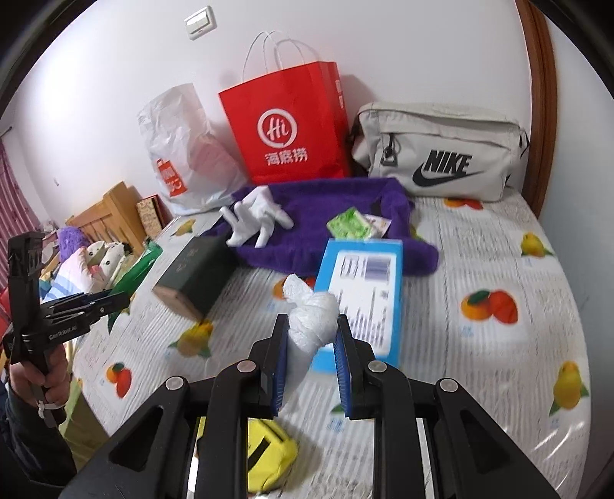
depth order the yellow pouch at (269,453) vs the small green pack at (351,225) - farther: the small green pack
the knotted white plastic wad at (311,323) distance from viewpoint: 103 mm
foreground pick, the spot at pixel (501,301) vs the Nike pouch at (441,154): the spot at pixel (501,301)
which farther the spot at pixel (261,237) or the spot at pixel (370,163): the spot at pixel (370,163)
